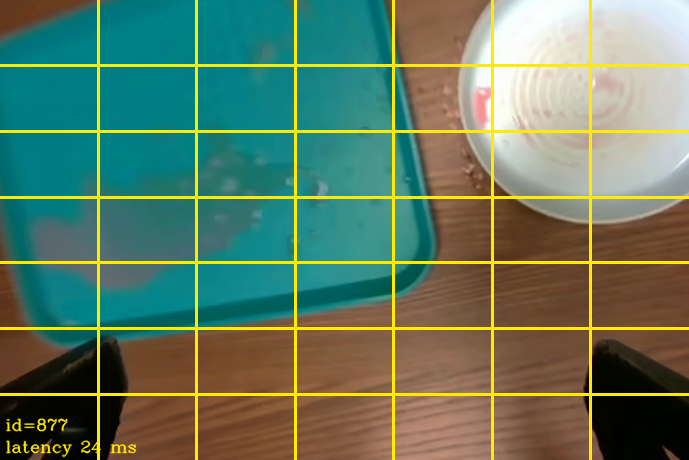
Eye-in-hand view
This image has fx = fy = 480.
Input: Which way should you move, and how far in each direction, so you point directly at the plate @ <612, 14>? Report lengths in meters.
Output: right: 0.183 meters; up: 0.043 meters
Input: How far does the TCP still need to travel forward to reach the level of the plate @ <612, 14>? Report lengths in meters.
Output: 0.293 meters
